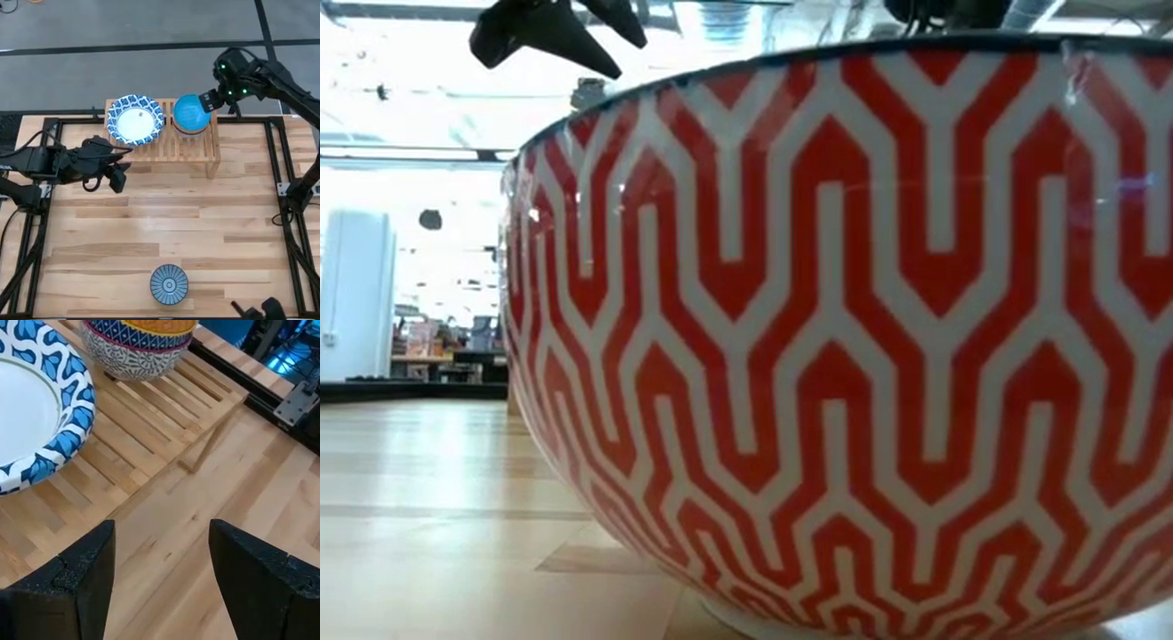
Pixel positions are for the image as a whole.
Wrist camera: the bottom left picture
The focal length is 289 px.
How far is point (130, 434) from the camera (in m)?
0.288
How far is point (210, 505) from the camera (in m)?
0.475
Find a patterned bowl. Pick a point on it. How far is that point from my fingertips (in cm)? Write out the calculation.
Where the fingertips would meet: at (163, 533), depth ≈ 11.0 cm
Patterned bowl: at (139, 346), depth ≈ 25.4 cm
Forward = object depth - fingertip depth = 25.4 - 11.0 = 14.4 cm
Right of the fingertips ≈ -0.8 cm
Down from the fingertips ≈ -14.0 cm
Straight-line distance = √(forward² + right² + down²) = √(14.4² + (-0.8)² + (-14.0)²) = 20.1 cm
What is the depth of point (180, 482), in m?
0.489
